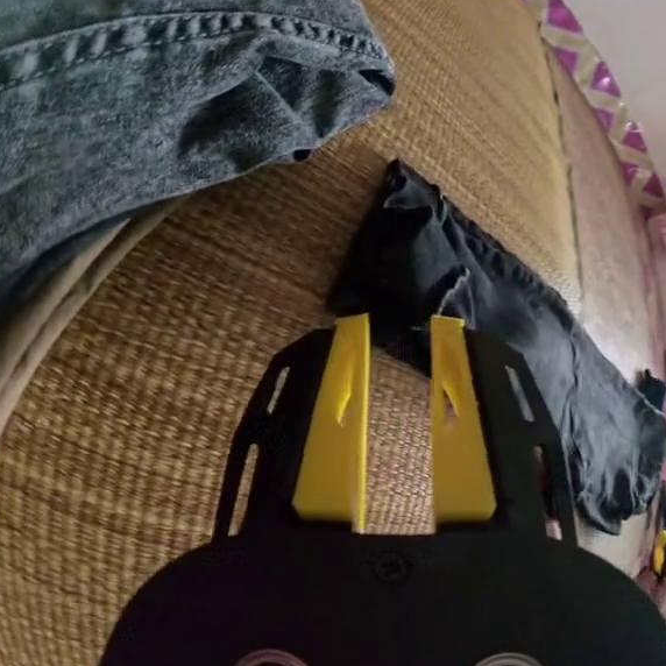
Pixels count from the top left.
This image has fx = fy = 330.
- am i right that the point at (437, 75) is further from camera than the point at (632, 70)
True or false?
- false
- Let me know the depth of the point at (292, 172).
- ~23.3 cm
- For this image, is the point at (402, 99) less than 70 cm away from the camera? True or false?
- true
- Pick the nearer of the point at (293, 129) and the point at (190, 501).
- the point at (293, 129)
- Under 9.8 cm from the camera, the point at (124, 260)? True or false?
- false
